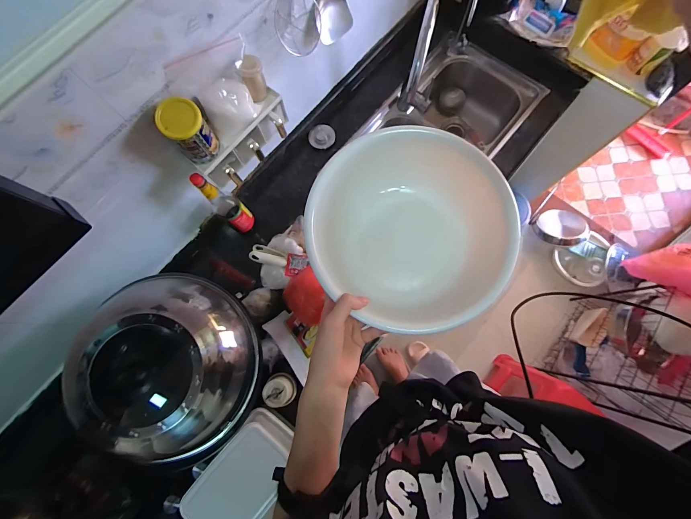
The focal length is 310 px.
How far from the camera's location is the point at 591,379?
1.33 metres

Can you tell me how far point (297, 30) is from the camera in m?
0.69

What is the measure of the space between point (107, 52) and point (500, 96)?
44.37 inches

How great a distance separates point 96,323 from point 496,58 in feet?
4.54

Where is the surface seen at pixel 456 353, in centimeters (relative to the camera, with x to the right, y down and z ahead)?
(58.2, 49.1, 162.9)

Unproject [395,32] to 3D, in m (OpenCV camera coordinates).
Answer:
(0.163, -0.741, 1.015)

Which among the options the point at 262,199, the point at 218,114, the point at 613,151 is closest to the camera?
the point at 218,114

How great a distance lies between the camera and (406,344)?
156.5 cm

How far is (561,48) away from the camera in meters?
0.95

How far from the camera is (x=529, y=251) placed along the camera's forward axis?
1714 mm

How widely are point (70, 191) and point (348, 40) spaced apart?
0.77 meters

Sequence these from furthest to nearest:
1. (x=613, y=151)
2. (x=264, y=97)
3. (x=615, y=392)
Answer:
(x=613, y=151) > (x=615, y=392) > (x=264, y=97)

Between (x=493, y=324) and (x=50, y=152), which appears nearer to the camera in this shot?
(x=50, y=152)

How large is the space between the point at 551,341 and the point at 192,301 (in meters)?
1.74

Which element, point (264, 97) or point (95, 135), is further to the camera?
point (264, 97)

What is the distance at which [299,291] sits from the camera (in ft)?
2.46

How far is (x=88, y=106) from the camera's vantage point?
1.548 ft

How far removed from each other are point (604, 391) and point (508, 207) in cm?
139.4

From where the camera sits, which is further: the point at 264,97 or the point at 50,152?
the point at 264,97

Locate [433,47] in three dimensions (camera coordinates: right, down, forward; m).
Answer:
(0.302, -0.724, 1.065)

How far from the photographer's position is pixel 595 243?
161.6 centimetres

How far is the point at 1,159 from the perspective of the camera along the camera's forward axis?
0.42 metres

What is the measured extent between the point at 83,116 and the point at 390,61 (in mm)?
933
